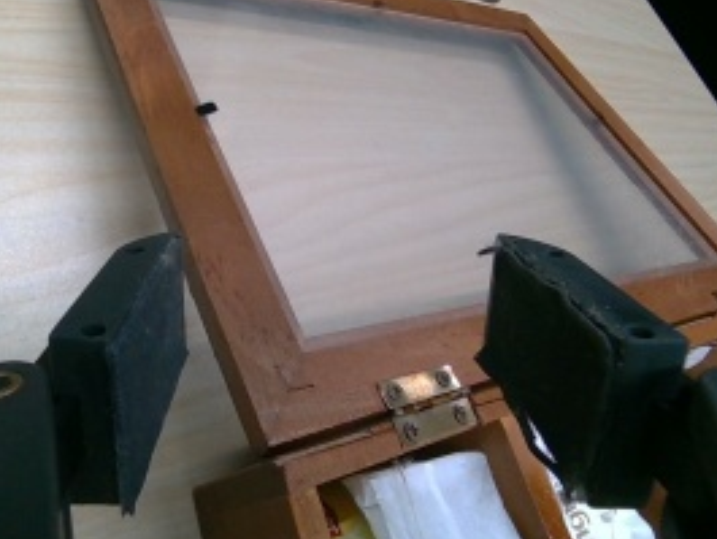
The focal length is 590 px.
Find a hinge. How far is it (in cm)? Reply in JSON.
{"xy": [426, 396], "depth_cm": 13.8}
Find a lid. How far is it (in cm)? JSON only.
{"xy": [380, 128], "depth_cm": 25.5}
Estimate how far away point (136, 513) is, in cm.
14.3
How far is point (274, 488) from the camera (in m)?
0.115
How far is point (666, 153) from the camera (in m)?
0.389
